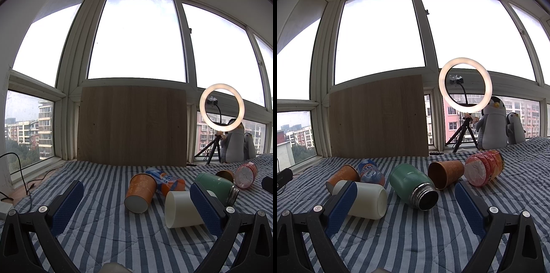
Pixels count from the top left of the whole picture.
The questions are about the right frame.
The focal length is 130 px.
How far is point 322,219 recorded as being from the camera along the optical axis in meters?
0.054

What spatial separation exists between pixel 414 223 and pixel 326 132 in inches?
31.25

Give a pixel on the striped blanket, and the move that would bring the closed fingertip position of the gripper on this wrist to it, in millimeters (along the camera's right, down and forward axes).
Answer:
(426, 235), offset (30, 113, 38)

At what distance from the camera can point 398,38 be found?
2.044ft

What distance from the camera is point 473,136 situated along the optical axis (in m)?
0.622

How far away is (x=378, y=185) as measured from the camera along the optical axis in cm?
22.7

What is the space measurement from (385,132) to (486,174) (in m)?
0.485

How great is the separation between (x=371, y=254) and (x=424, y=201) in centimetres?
13.6

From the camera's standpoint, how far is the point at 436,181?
32.4 cm

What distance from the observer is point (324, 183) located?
0.341 meters

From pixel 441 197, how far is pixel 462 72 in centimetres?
60.2

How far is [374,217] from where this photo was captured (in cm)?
19.7

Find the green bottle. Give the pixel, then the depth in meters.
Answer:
(412,185), 0.233 meters

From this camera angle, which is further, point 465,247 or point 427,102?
point 427,102

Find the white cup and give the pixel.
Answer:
(365, 199)

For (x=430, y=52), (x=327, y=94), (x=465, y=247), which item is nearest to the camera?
(x=465, y=247)

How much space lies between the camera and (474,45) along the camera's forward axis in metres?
0.608

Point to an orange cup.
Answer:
[446,173]

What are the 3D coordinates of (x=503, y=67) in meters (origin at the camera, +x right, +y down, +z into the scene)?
(0.606, -0.471, 0.619)

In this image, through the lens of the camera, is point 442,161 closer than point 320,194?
No

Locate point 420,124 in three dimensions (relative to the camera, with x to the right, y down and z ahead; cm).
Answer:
(3.4, -5.5, 60.3)
